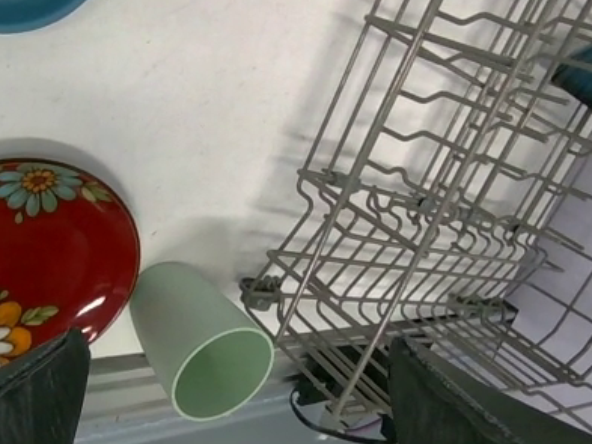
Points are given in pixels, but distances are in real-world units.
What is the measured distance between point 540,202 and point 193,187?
0.46 meters

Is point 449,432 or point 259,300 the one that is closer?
point 449,432

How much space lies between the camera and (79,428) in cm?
46.4

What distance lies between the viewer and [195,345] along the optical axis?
14.07 inches

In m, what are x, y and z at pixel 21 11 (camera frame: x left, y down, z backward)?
(0.130, -0.100, -0.281)

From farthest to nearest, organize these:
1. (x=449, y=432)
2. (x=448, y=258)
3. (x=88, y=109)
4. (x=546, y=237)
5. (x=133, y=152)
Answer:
(x=546, y=237) → (x=448, y=258) → (x=133, y=152) → (x=88, y=109) → (x=449, y=432)

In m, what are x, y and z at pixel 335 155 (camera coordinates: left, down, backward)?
(-0.031, -0.053, -0.488)

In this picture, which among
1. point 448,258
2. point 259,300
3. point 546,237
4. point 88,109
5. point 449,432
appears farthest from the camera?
point 546,237

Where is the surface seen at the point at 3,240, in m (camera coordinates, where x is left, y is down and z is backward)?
(0.179, 0.011, -0.351)

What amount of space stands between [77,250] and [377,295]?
34.2cm

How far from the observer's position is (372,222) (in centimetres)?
51.6

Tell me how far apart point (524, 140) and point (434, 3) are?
0.912 ft

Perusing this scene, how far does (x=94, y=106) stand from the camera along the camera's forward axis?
0.36 metres

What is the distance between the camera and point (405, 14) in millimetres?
467

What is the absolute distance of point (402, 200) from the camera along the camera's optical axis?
0.56 metres

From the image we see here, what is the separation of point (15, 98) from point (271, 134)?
183 mm

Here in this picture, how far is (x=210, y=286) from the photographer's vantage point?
0.43m

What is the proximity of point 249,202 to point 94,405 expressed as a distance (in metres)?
0.21

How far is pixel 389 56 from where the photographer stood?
47.6 cm

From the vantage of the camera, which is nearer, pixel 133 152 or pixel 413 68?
pixel 133 152

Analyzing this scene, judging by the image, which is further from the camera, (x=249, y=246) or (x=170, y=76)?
(x=249, y=246)

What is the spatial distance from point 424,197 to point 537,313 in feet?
1.04

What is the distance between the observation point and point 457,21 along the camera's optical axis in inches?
19.46
